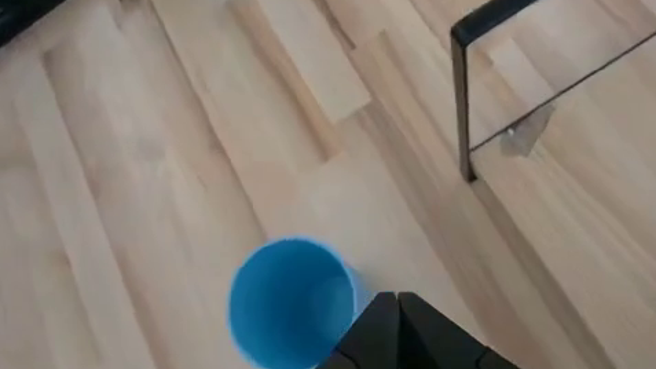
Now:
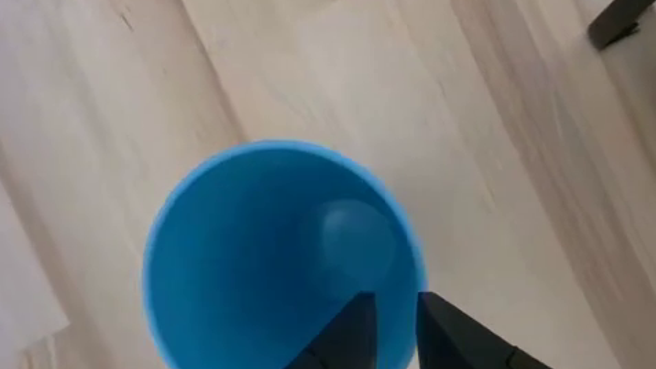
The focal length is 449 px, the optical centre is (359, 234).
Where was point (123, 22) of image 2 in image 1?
[203, 185]
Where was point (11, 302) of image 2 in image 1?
[122, 358]
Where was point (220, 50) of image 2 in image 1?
[257, 196]
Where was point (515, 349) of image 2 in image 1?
on the gripper
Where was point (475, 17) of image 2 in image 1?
[399, 170]
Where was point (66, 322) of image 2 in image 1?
out of view
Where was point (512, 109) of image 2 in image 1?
[424, 218]
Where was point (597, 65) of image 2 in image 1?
[470, 191]
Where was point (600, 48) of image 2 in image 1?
[469, 182]
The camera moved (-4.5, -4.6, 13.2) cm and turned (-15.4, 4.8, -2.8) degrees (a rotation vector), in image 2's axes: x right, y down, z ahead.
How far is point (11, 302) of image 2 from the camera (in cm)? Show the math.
Match in image 1: (122, 358)
Lens distortion: small
Without the rotation = (122, 358) rotated by (15.4, -4.8, 2.8) degrees = (78, 225)
Shift in y = 225 - 302 = -77 px
Pixels from centre = 225 - 234 = -9 px
Depth = (focal length * move down - pixels from centre * move ahead) / shift = (449 * (-4.6) - (-9) * 13.2) / (-77) = (-2065.4 - (-118.8)) / (-77) = -1946.6 / (-77) = 25.3 cm
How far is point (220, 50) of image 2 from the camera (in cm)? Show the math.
Match in image 1: (257, 196)
Lens distortion: small
Without the rotation = (257, 196) rotated by (15.4, -4.8, 2.8) degrees = (214, 59)
Shift in y = 59 - 50 = 9 px, too small to triangulate
Depth by eye ~ 22.1 cm
